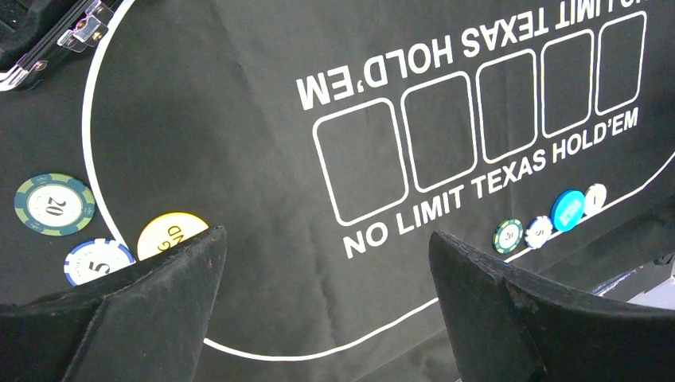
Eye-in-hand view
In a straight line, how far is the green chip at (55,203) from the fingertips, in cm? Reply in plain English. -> Straight-line range from the fingertips to the green chip at (55,203): 17.8 cm.
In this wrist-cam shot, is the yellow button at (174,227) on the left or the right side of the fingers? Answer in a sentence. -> To grasp the yellow button at (174,227), the jaws have to slide left.
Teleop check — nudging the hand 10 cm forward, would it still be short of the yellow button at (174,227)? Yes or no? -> no
